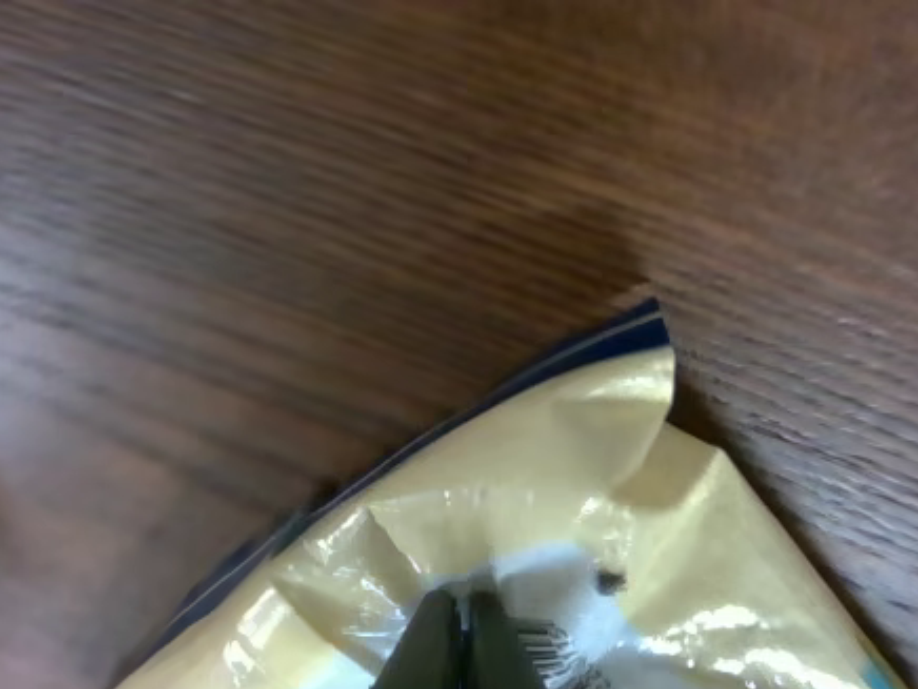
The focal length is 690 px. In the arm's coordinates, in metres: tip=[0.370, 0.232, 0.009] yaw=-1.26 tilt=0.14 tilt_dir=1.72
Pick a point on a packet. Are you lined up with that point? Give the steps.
Packet: at (554, 502)
Spot straight below the gripper: (474, 553)
Error right in the image: about 0.012 m
Error up in the image: about 0.018 m
Image right, in the arm's axes = (cos(yaw), sin(yaw)) = (cos(-1.26), sin(-1.26)) = (0.306, -0.952)
Image up, in the arm's axes = (-sin(yaw), cos(yaw)) = (0.952, 0.306)
Move = error right * image right + error up * image up = 0.012 * (0.306, -0.952) + 0.018 * (0.952, 0.306) = (0.021, -0.006) m
Goal = tip + move = (0.370, 0.232) + (0.021, -0.006) = (0.391, 0.226) m
Distance to move = sqrt(0.021^2 + (-0.006)^2) = 0.022 m
Lined up (within 0.02 m)? 0.022 >= 0.02, so no
